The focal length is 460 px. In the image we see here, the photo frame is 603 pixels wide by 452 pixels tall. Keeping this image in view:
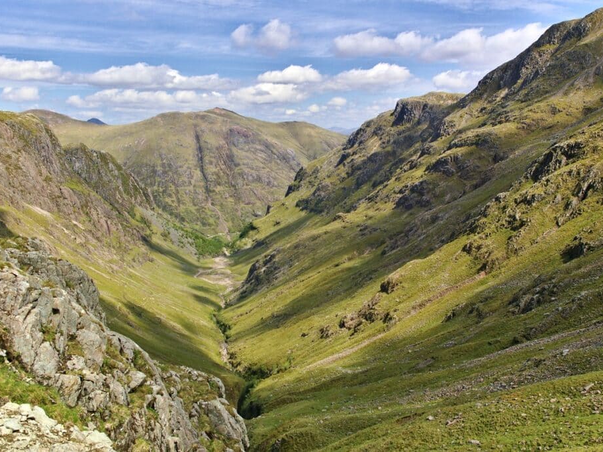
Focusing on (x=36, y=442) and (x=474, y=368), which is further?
(x=474, y=368)

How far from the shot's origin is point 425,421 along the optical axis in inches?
2048

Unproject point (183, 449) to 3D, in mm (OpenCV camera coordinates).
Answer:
(-12491, 23575, 48259)

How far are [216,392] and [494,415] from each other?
4702 cm

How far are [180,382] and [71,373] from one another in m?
31.0

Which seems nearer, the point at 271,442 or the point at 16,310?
the point at 16,310

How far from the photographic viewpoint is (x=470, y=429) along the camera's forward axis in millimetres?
45483

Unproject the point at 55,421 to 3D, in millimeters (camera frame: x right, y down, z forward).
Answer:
(-16446, 13069, 30698)

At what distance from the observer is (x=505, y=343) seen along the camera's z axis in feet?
252

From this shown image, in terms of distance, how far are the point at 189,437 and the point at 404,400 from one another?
1368 inches

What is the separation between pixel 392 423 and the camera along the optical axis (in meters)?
58.1

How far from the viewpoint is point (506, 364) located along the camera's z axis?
6480cm

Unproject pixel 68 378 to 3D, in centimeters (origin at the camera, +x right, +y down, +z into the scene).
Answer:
(-1861, 1215, 3660)

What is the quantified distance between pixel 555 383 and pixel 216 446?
1620 inches

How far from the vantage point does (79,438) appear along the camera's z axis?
30.1 metres

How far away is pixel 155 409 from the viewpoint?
149 feet

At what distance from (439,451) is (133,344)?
35.1 m

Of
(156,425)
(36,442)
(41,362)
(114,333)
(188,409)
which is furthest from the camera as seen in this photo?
(188,409)

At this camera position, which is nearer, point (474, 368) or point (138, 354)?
point (138, 354)

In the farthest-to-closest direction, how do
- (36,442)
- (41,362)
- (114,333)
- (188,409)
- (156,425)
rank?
(188,409) → (114,333) → (156,425) → (41,362) → (36,442)

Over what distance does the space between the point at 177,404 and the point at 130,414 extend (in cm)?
1619

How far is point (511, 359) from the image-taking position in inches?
2615

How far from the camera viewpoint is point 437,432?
1872 inches
